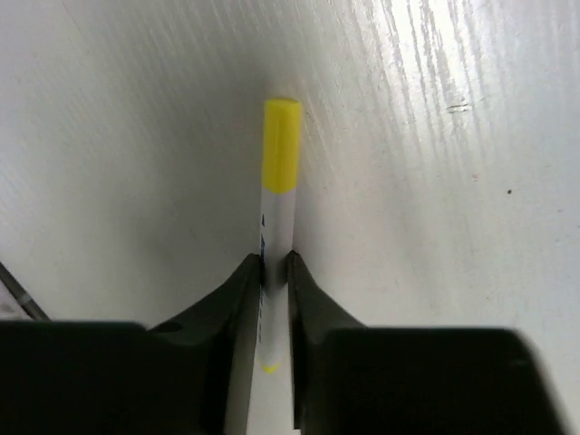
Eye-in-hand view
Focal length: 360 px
In the real scene, the spot at [172, 196] and the spot at [564, 283] are separated by 16.3 cm, point to point.
The range from the camera to the spot at [552, 107] is 11.5 cm.
Checking the spot at [299, 285] against the spot at [172, 196], the one with less depth is the spot at [299, 285].
In camera coordinates, the spot at [441, 242] has a depth of 14.0 cm.
The spot at [315, 115] is at a depth of 12.1 cm.
In this image, the depth of the spot at [564, 283] is roughly 14.4 cm.
